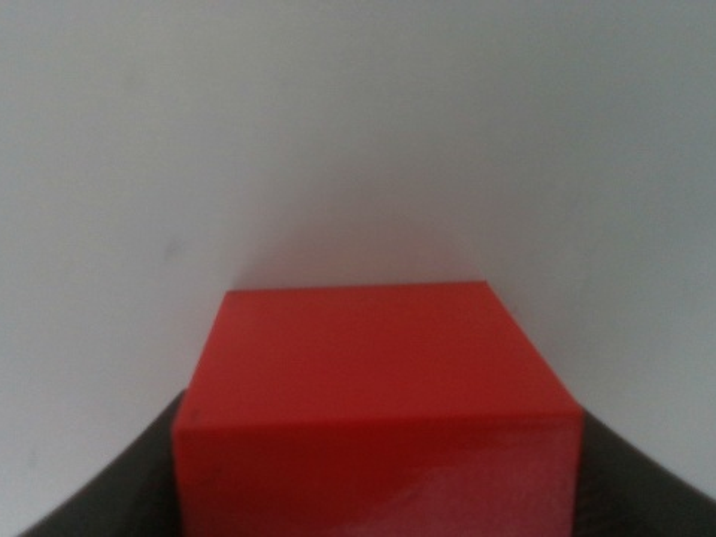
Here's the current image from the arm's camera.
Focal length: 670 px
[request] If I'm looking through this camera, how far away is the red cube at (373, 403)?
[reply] Roughly 0.09 m.
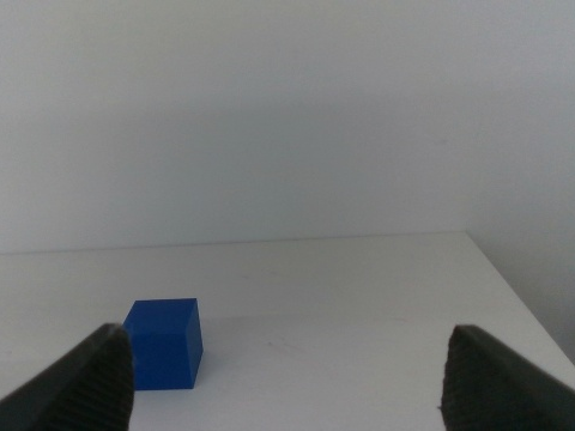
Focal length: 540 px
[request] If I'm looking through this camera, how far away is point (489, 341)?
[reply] Roughly 0.11 m.
